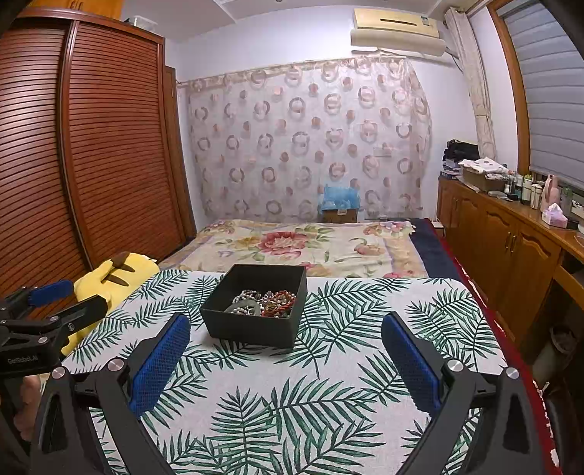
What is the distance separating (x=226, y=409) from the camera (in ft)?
0.671

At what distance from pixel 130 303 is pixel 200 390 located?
0.958 feet

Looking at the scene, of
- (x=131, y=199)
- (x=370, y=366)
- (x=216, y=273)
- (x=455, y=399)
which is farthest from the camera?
(x=131, y=199)

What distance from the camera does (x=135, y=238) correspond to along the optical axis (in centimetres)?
101.2

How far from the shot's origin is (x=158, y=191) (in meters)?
1.192

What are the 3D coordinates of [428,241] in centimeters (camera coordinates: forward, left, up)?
(113.2, -74.0, -1.6)

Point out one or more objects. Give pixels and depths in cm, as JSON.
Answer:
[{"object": "jewelry", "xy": [266, 303], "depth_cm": 34.8}]

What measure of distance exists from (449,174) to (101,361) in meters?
2.414

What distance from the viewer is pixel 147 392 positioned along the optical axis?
0.060m

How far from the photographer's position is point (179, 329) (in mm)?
96

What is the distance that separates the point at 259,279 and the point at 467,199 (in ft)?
5.773

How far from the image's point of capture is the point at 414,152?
6.020 feet

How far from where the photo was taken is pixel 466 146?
152.8cm

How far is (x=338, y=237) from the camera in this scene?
1.314 metres

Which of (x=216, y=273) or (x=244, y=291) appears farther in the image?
(x=216, y=273)

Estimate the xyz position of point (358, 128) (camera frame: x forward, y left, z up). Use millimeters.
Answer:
(1898, -598, 980)

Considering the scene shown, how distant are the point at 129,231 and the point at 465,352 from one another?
1285mm

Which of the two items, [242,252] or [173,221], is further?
[173,221]
